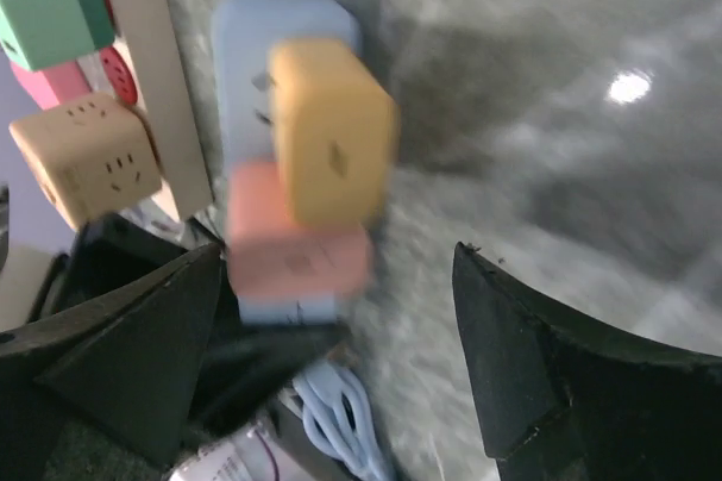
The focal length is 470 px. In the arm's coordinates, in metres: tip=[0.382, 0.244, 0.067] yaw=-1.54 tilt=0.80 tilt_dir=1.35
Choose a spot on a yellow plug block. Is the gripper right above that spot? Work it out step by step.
Yellow plug block: pixel (334, 117)
Where the gripper would land: (431, 186)
Gap right in the image ≈ 0.005 m (as if seen from straight overhead; perspective puts the point's pixel left of the landing spot)
Gap up in the image ≈ 0.053 m
Image right, in the arm's axes = (cos(yaw), sin(yaw)) = (cos(-1.54), sin(-1.54)) = (0.031, -1.000)
Image up, in the arm's axes = (-sin(yaw), cos(yaw)) = (1.000, 0.031)
Move = gap right × image right + gap up × image up = 0.005 × (0.031, -1.000) + 0.053 × (1.000, 0.031) = (0.053, -0.003) m
Target = tip + move = (0.382, 0.244) + (0.053, -0.003) = (0.435, 0.241) m
Distance to move = √(0.053² + (-0.003)²) = 0.053 m
Lined up (within 0.02 m)? 0.053 ≥ 0.02, so no
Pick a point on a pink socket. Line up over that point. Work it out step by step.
Pink socket: pixel (282, 260)
Where the gripper would land: (431, 186)
Gap right in the image ≈ -0.002 m
Gap up in the image ≈ 0.011 m (as if seen from straight overhead; perspective puts the point's pixel below the landing spot)
Image right, in the arm's axes = (cos(yaw), sin(yaw)) = (cos(-1.54), sin(-1.54)) = (0.031, -1.000)
Image up, in the arm's axes = (-sin(yaw), cos(yaw)) = (1.000, 0.031)
Move = gap right × image right + gap up × image up = -0.002 × (0.031, -1.000) + 0.011 × (1.000, 0.031) = (0.011, 0.002) m
Target = tip + move = (0.382, 0.244) + (0.011, 0.002) = (0.393, 0.246) m
Distance to move = √(0.011² + 0.002²) = 0.011 m
Lined up to begin with (within 0.02 m)? 0.011 < 0.02, so yes
